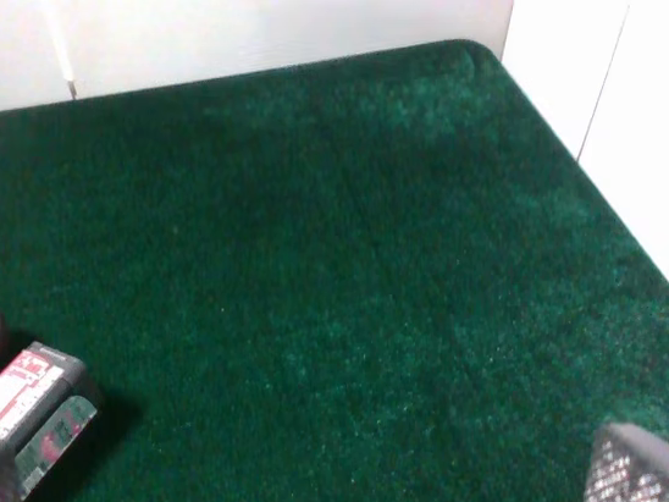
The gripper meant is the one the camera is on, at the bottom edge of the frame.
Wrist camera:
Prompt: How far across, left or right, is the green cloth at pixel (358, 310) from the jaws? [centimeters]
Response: The arm's lateral step to align the jaws with the green cloth at pixel (358, 310) is 5.0 cm to the right.

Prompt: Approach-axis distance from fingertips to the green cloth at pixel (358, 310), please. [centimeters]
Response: The forward offset of the green cloth at pixel (358, 310) from the gripper's fingertips along the gripper's pointing direction is 33.8 cm.

